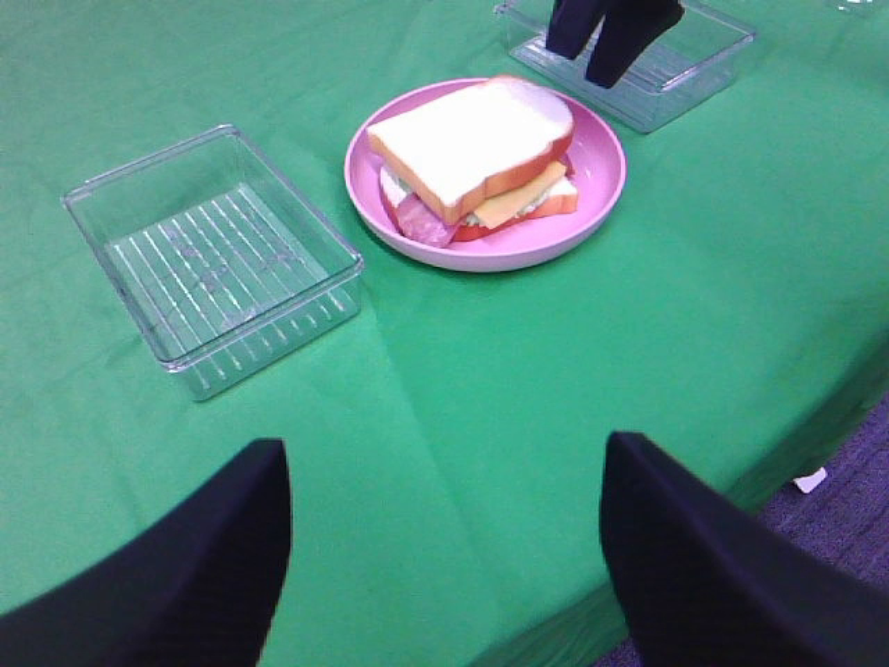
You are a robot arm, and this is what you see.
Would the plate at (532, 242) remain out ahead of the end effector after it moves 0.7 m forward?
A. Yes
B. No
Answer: B. No
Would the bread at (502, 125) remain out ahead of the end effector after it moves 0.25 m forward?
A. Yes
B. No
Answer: A. Yes
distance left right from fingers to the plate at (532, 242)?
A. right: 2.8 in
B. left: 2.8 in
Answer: A. right: 2.8 in
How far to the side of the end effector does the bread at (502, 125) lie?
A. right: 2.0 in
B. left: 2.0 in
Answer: A. right: 2.0 in
